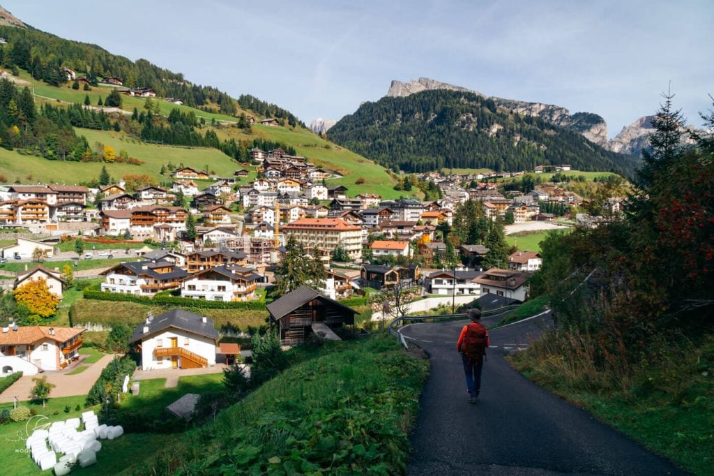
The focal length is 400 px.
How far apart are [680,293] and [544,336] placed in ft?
11.1

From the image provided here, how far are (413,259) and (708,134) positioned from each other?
5458 centimetres

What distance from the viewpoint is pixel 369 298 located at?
1747 inches

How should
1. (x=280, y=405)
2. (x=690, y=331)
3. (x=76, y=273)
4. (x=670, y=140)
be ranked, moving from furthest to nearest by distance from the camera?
(x=76, y=273) > (x=670, y=140) > (x=690, y=331) > (x=280, y=405)

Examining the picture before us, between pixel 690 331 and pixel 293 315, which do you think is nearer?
pixel 690 331

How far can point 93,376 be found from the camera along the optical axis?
3034 cm

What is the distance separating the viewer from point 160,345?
31906 mm

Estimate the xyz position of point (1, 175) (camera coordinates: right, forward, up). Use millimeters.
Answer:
(-66794, 75438, 11733)

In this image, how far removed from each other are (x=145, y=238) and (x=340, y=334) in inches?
2120

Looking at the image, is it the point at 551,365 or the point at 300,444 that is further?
the point at 551,365

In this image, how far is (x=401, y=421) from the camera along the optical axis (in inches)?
204

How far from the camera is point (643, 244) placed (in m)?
7.56

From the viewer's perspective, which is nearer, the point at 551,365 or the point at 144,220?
the point at 551,365

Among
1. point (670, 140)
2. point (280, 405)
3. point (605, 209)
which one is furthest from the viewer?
point (670, 140)

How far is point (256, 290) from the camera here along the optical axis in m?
48.8

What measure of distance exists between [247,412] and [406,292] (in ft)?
113

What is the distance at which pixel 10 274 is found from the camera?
149ft

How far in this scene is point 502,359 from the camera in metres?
11.3

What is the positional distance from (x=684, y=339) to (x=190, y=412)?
823 inches

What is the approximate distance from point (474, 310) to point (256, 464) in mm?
3993

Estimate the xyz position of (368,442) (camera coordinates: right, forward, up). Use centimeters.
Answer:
(12, 419, -213)

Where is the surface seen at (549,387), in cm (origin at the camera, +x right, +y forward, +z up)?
(369, 770, -286)

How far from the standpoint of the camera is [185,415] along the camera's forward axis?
67.4 feet
